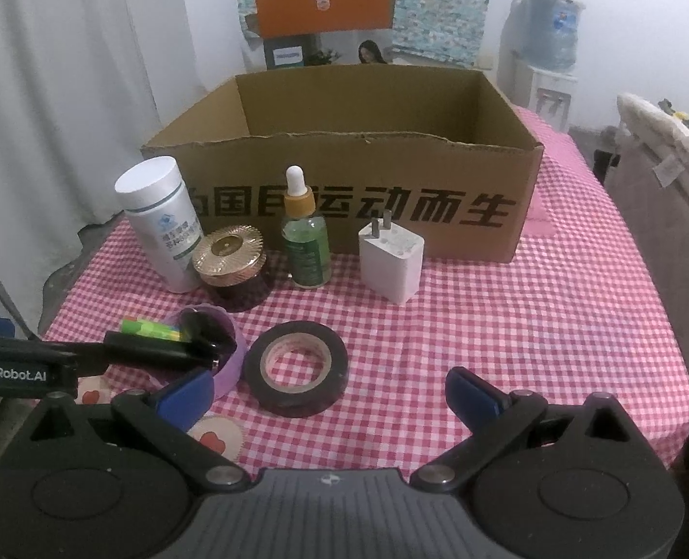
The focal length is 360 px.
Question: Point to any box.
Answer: [348, 196]

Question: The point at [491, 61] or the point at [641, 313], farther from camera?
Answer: the point at [491, 61]

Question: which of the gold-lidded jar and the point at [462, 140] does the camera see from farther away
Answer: the point at [462, 140]

